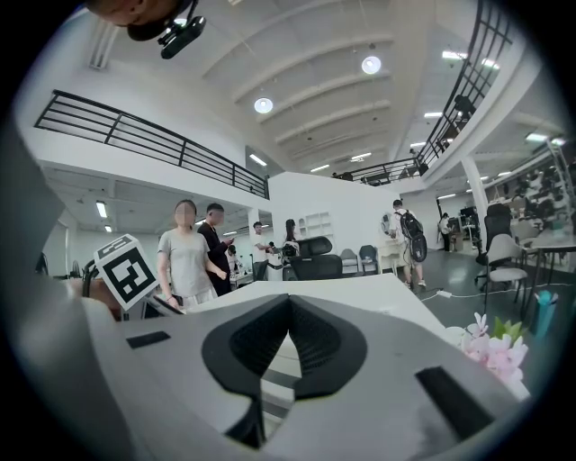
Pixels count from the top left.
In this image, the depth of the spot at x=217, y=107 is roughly 3.29 m.
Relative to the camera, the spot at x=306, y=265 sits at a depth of 1.14 m.
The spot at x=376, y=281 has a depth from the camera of 0.27 m.
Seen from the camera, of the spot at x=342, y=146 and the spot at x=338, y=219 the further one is the spot at x=342, y=146.
